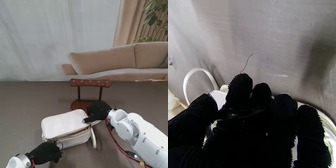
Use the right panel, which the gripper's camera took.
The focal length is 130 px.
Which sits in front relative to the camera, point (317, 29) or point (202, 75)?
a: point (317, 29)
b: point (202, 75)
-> a
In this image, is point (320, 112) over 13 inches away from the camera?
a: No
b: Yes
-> a
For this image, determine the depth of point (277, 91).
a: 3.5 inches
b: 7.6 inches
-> b
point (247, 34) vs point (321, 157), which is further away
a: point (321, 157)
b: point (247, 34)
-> b
